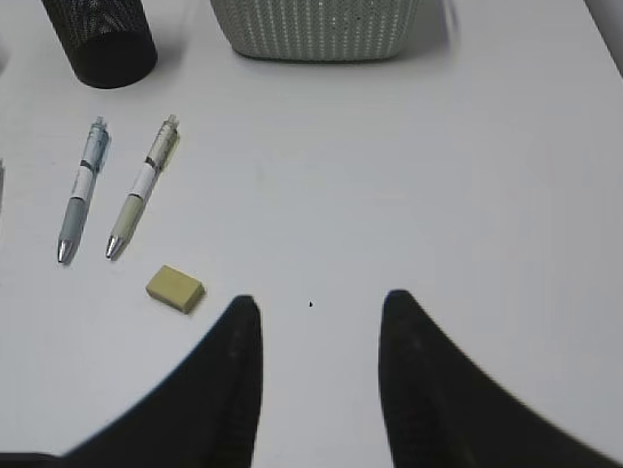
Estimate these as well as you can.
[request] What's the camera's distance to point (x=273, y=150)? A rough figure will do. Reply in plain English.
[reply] The distance from the camera to point (x=273, y=150) is 18 inches.
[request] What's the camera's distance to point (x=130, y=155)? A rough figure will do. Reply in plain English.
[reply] The distance from the camera to point (x=130, y=155) is 18 inches.
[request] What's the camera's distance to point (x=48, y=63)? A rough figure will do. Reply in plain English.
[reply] The distance from the camera to point (x=48, y=63) is 21 inches.
